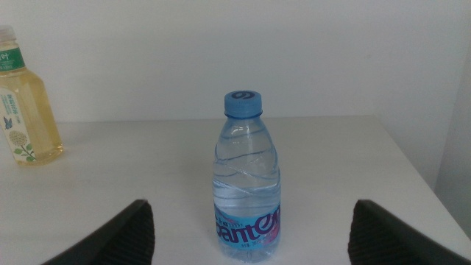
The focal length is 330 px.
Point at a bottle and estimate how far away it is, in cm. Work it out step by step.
Position in the image: (246, 170)
Edge pixels: (213, 176), (280, 176)
Size in the image = 280 - 213 = 67 px
Physical size: about 6.0 cm
Distance from the camera = focal length * physical size / size in the image = 330 * 6.0 / 67 = 29.6 cm
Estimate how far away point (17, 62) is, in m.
0.47
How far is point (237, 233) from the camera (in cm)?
29.5
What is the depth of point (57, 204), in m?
0.42
